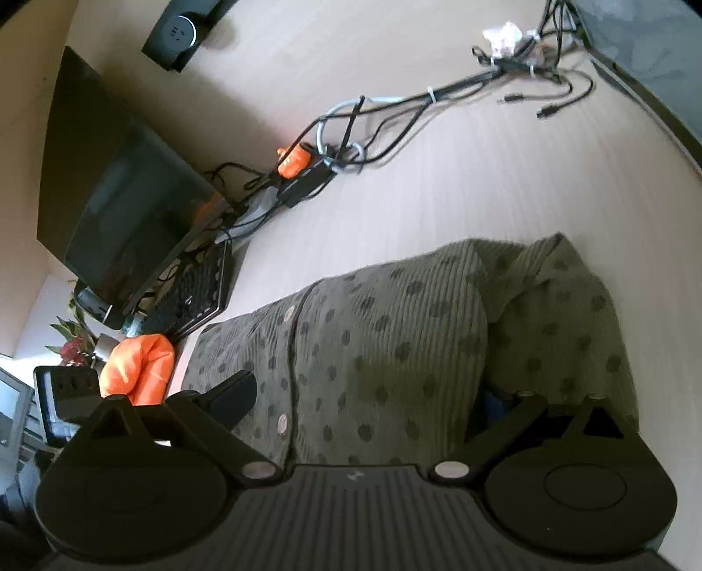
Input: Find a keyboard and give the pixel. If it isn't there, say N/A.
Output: (192, 294)
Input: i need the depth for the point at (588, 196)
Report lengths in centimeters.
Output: 19.1 cm from the camera.
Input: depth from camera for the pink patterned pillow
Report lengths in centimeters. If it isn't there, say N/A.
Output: N/A
